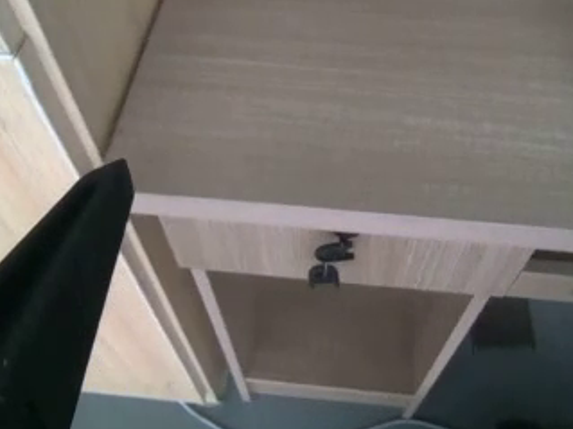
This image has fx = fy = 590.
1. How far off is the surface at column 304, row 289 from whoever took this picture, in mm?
Its depth is about 965 mm.
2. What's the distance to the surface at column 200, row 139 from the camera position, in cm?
I'd estimate 41.6 cm.
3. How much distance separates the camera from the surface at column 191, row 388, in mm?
856 mm, roughly.
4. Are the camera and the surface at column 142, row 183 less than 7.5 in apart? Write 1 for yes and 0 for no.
0
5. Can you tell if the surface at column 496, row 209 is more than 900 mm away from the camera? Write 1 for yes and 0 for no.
0
